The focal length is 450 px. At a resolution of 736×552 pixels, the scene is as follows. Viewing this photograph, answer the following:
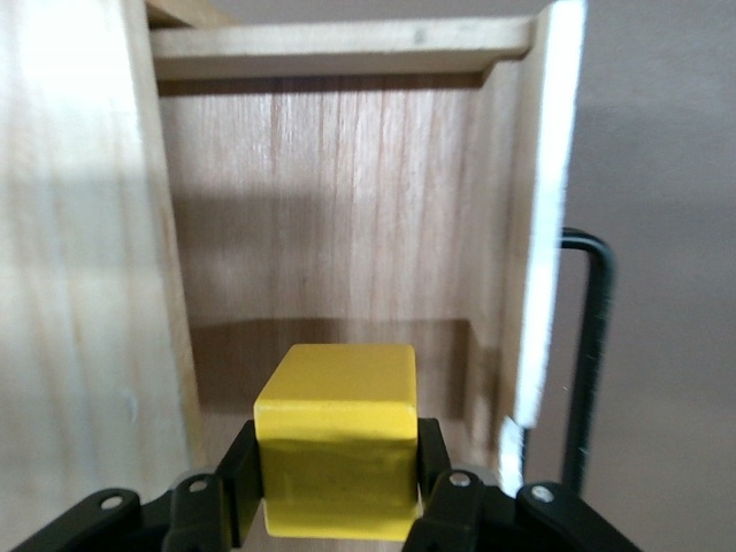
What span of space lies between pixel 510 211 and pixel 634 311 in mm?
237

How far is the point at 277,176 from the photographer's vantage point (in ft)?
0.638

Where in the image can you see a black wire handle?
(591, 345)

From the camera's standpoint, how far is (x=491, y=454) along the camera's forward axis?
19.1 cm

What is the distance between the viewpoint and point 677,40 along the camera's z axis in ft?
0.940

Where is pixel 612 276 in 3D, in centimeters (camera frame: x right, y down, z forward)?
(9.6, 0.0, 17.7)

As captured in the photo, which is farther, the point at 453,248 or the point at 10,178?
the point at 453,248

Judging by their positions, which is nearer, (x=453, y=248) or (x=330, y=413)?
(x=330, y=413)

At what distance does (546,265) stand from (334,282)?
3.82 inches

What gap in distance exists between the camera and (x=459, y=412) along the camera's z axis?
213 mm

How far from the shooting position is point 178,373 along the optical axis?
0.493ft

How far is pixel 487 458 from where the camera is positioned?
19.4 centimetres

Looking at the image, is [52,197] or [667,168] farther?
[667,168]

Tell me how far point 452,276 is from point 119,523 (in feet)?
0.480

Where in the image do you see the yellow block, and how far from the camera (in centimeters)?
(337,441), 13.9 centimeters

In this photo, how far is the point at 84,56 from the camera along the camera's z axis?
0.124m

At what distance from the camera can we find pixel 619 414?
36.2 centimetres

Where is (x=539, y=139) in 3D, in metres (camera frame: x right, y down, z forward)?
(0.051, -0.041, 0.133)

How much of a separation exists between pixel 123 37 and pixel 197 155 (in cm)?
7.6
